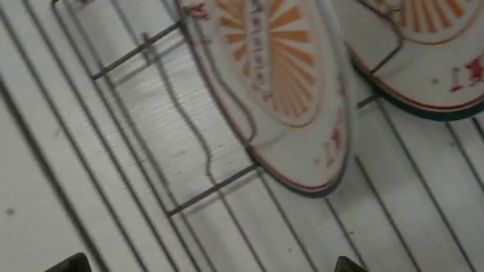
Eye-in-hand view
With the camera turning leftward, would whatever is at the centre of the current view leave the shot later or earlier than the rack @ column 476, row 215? later
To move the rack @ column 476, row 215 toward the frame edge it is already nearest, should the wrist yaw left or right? left
